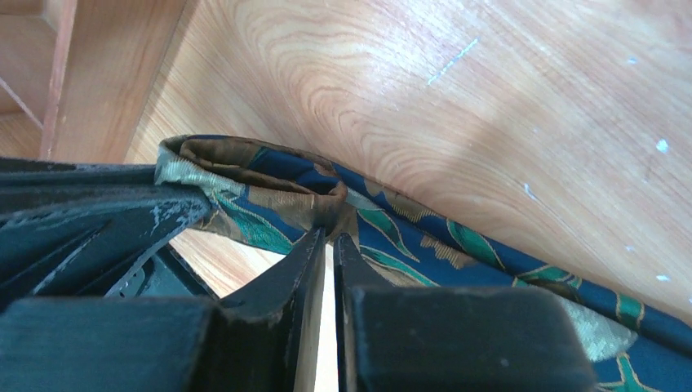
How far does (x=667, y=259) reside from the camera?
11.9cm

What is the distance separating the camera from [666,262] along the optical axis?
0.119 meters

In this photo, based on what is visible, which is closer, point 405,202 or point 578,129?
point 578,129

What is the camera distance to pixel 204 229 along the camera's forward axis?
15.0cm

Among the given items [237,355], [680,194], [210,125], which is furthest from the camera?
[210,125]

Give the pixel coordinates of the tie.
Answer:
(457, 240)

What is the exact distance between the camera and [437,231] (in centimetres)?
14.7

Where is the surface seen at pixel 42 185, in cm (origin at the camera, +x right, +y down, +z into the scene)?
(-9.3, -0.3, 10.7)

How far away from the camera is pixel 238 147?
14.4 cm

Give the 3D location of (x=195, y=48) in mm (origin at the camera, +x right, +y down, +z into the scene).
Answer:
(-74, -73, 176)

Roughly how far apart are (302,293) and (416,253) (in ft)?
0.228

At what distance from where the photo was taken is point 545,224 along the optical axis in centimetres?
13.2

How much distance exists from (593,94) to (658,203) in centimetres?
4.2

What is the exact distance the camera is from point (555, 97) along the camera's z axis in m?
0.116

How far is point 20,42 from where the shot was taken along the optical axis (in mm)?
195

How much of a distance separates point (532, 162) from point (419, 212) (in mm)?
47

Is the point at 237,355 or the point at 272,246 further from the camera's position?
the point at 272,246

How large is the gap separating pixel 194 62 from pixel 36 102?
3.34 inches
